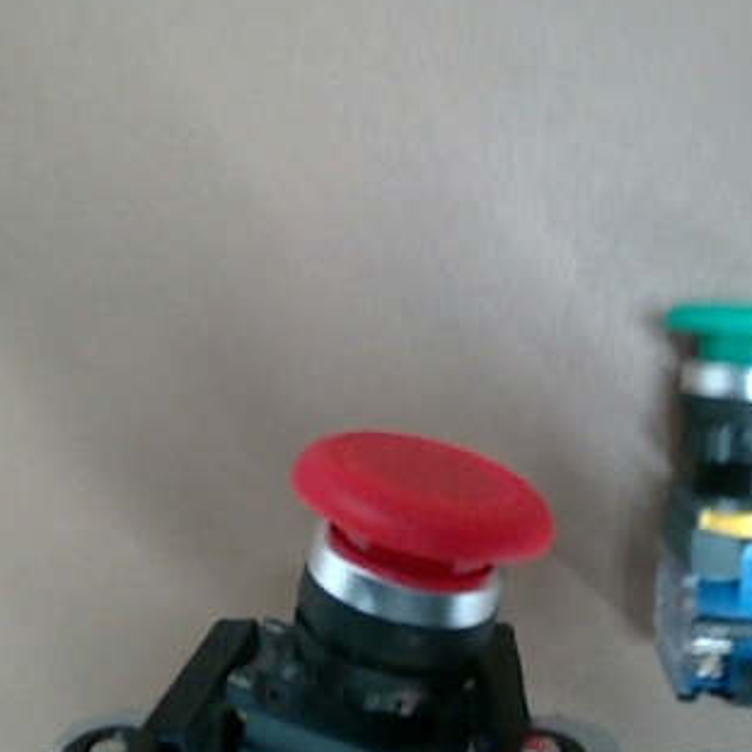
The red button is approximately 1.5 inches in width.
